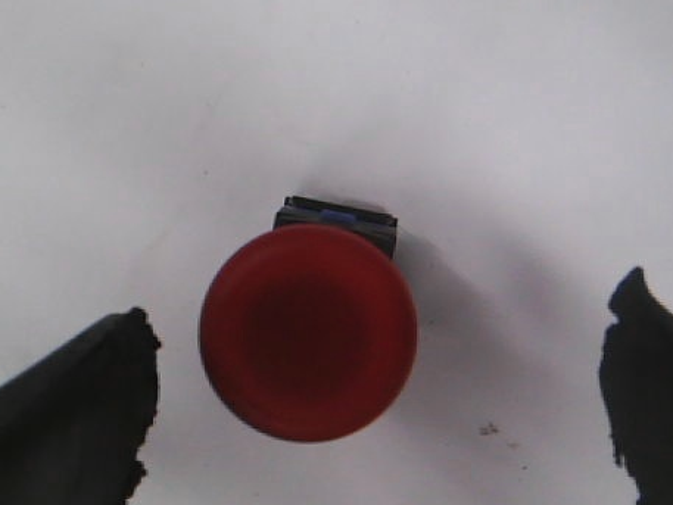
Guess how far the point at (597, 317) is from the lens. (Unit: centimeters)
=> 20.0
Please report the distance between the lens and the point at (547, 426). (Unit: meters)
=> 0.205
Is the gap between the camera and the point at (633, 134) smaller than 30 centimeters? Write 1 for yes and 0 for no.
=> 1
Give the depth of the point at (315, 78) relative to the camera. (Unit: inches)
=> 7.7
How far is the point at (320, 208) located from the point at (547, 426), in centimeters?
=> 8.9
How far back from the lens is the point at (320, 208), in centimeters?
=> 18.4
